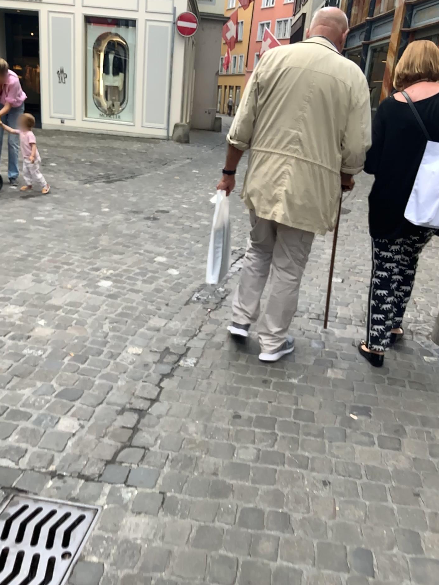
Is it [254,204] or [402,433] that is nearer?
[402,433]

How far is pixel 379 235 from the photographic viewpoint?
244 cm

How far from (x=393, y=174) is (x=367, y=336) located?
32.2 inches

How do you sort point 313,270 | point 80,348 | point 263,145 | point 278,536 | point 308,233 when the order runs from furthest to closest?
1. point 313,270
2. point 80,348
3. point 308,233
4. point 263,145
5. point 278,536

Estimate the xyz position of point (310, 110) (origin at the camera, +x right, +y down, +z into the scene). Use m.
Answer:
(0.39, -0.77, 2.12)

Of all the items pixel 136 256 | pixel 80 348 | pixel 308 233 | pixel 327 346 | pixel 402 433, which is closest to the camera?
pixel 402 433

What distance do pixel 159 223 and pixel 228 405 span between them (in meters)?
3.00

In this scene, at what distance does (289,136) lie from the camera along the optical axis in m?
2.15

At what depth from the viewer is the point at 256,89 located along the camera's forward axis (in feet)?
7.13

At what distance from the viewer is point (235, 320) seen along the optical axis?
2859mm

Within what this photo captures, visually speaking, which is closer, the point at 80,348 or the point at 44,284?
the point at 80,348

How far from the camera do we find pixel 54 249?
395cm

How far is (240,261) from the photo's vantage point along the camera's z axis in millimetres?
2709

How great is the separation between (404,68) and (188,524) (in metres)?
2.14

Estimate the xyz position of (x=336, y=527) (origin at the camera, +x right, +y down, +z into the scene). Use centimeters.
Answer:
(37, 74, 161)

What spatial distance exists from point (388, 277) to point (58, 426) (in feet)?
5.62

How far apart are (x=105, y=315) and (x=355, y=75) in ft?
6.05

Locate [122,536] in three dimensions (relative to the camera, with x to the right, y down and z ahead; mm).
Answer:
(-296, 744, 1547)

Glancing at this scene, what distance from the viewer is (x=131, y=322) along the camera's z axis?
115 inches

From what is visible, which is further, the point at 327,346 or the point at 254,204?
the point at 327,346

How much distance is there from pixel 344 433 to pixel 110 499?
949 millimetres

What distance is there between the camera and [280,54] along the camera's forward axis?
7.02 feet

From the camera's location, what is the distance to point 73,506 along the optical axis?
1657 mm
